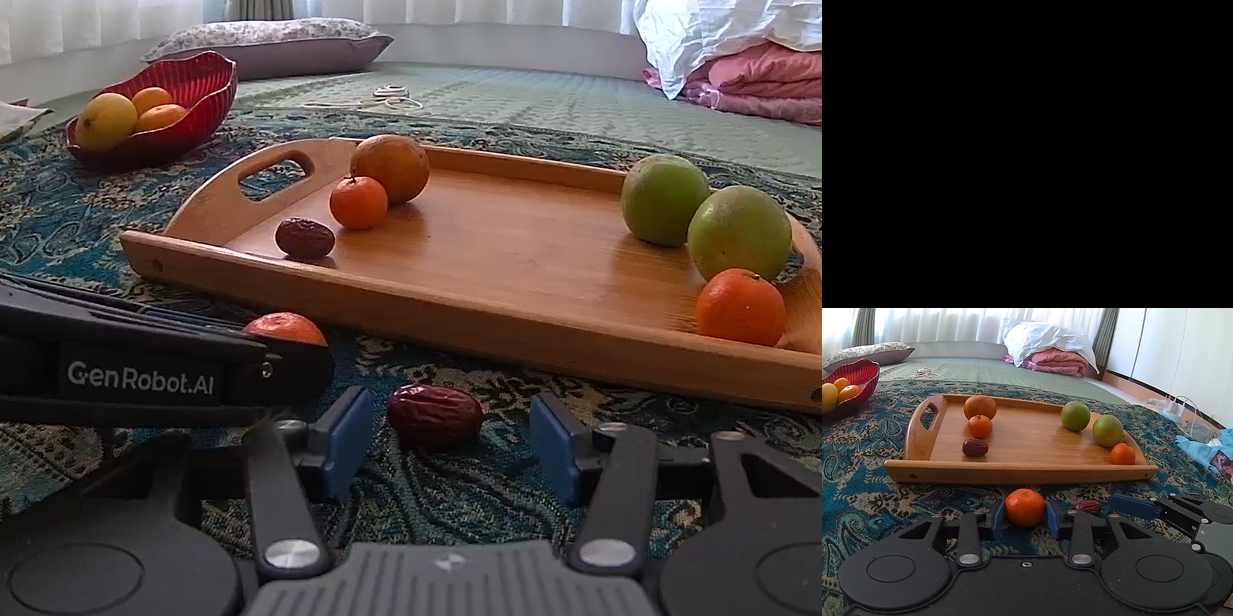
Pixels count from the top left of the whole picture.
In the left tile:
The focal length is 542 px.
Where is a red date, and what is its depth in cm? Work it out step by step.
Position in the image: (433, 414)
Edges: (385, 412), (481, 422)
Apparent span = sqrt((481 - 385)^2 + (422 - 412)^2) = 97 px
Actual span ≈ 3.2 cm
Depth = focal length * actual span / apparent span = 542 * 3.2 / 97 = 17.9 cm
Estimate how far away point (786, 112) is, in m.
1.113
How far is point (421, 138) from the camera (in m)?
0.582
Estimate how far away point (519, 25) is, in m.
1.594
